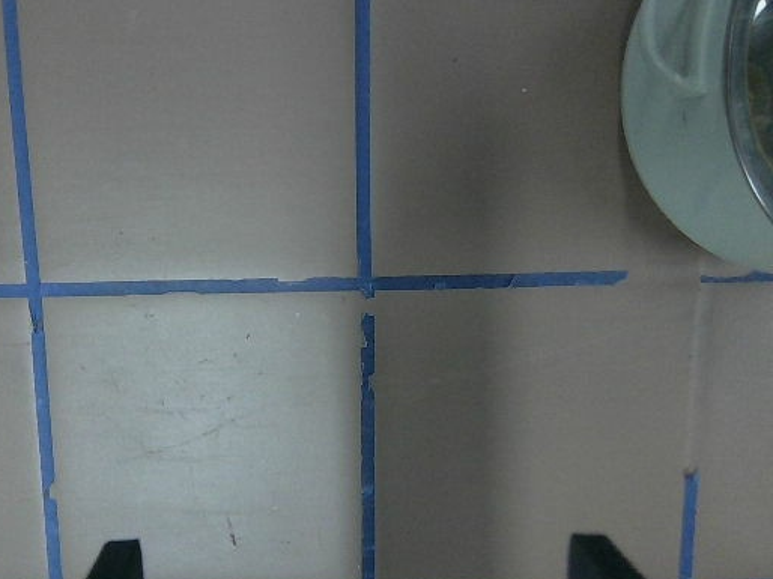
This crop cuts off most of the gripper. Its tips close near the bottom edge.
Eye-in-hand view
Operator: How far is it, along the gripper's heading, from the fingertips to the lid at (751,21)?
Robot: 0.206 meters
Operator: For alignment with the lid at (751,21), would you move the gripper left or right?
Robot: Right
